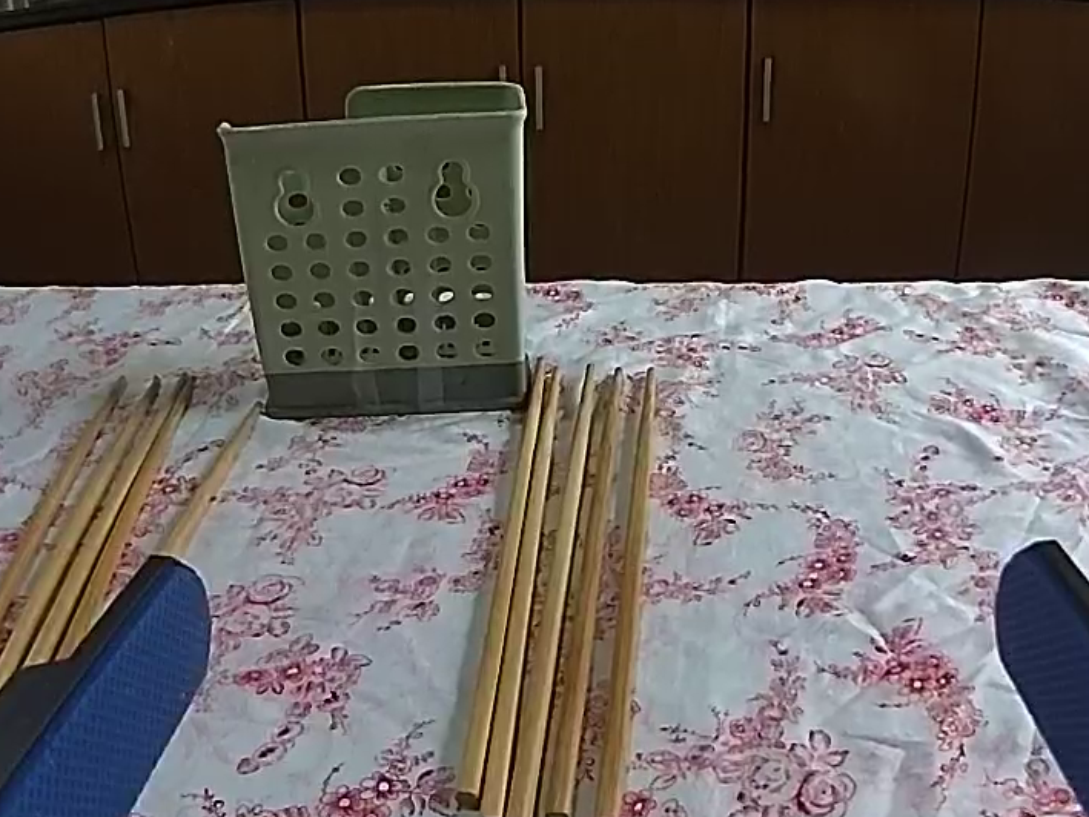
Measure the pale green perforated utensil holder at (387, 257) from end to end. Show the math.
Actual span: about 15.7 cm
Opposite edges: (371, 88), (383, 414)
Span in pixels = sqrt((383 - 371)^2 + (414 - 88)^2) = 326 px
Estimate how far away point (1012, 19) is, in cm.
151.8
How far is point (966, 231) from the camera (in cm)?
167.0
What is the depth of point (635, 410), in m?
0.45
